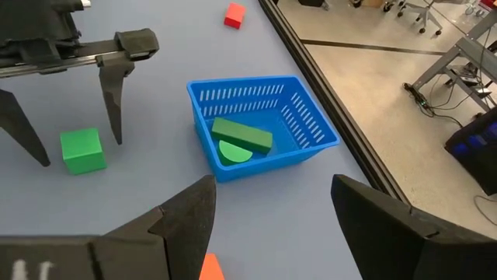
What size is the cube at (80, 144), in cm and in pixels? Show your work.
Actual span ≈ 4.0 cm
Endpoints: (78, 129), (86, 172)
Apparent span = sqrt((86 - 78)^2 + (172 - 129)^2) = 44 px
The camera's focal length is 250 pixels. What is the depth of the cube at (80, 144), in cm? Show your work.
Depth = focal length * actual span / apparent span = 250 * 4.0 / 44 = 22.7 cm
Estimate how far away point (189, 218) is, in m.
0.072
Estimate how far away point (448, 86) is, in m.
2.588
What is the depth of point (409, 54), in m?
2.796
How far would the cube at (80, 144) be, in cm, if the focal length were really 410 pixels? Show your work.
Depth = focal length * actual span / apparent span = 410 * 4.0 / 44 = 37.3 cm
